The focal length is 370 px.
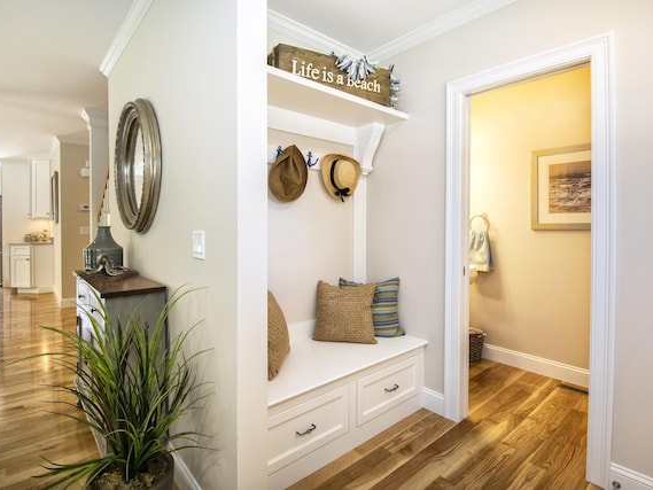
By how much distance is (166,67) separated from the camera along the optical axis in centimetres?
177

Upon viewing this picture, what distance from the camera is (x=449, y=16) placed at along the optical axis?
214 centimetres

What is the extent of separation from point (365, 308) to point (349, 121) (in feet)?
4.07

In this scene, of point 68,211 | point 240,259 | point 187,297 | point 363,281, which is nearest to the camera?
point 240,259

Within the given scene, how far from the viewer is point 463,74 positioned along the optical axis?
6.99 ft

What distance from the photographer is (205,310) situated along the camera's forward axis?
1.49 metres

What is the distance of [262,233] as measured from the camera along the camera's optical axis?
1.34m

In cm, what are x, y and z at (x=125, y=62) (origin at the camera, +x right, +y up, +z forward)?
(-132, 120, 237)

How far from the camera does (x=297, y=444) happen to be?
1.66 metres

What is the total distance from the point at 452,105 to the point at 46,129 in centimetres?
496

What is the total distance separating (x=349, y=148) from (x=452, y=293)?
120 cm

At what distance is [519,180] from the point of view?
9.86ft

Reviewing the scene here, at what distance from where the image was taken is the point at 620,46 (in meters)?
1.61

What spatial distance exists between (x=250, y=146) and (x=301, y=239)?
113 centimetres

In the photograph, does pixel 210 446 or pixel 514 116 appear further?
pixel 514 116

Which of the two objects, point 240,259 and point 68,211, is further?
point 68,211

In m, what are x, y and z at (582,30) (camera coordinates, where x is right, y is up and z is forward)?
(1.17, 0.98, 1.71)

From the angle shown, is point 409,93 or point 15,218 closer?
point 409,93

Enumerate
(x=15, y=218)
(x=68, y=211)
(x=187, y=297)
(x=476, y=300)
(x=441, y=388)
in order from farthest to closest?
1. (x=15, y=218)
2. (x=68, y=211)
3. (x=476, y=300)
4. (x=441, y=388)
5. (x=187, y=297)

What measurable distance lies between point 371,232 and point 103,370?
6.07ft

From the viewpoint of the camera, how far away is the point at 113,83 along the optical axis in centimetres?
269

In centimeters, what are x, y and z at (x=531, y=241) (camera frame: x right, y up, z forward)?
(162, 3, 295)

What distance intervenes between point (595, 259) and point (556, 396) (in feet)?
4.41
